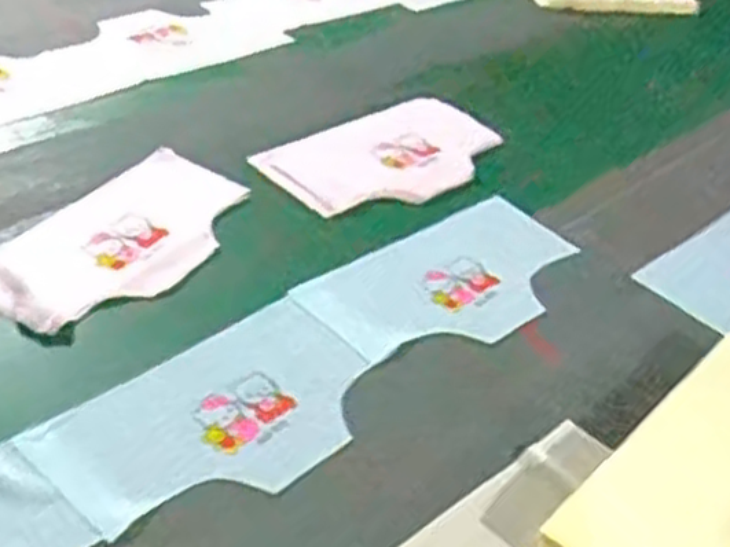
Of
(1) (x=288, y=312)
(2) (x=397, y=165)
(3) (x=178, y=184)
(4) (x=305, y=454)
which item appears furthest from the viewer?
(2) (x=397, y=165)

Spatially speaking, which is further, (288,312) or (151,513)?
(288,312)

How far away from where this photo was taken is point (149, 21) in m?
1.270

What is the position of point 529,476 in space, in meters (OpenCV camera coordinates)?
(0.126, 0.155, 0.748)

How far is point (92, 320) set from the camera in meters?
0.808

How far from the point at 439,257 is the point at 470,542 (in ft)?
1.024

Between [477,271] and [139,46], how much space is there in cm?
55.3

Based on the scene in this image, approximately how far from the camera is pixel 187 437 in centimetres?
72.7

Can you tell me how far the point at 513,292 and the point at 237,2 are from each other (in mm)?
697

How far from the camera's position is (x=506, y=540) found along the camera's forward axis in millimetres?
704

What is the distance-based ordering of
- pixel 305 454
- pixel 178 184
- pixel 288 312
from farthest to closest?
pixel 178 184
pixel 288 312
pixel 305 454

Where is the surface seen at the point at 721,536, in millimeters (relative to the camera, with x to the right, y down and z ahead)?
(257, 190, 710)

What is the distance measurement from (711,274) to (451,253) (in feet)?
0.961

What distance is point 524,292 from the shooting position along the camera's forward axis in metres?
0.917

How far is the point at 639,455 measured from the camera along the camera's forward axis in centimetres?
72.8

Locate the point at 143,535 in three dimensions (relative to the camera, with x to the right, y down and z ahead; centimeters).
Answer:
(-14.9, 17.6, 65.0)

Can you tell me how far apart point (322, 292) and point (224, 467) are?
0.203m

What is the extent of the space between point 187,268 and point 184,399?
156mm

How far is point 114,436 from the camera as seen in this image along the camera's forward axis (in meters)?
0.718

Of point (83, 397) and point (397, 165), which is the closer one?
point (83, 397)

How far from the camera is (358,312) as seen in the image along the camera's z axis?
85.0 cm

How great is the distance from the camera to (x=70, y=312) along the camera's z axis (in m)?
0.804

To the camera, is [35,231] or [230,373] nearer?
[230,373]
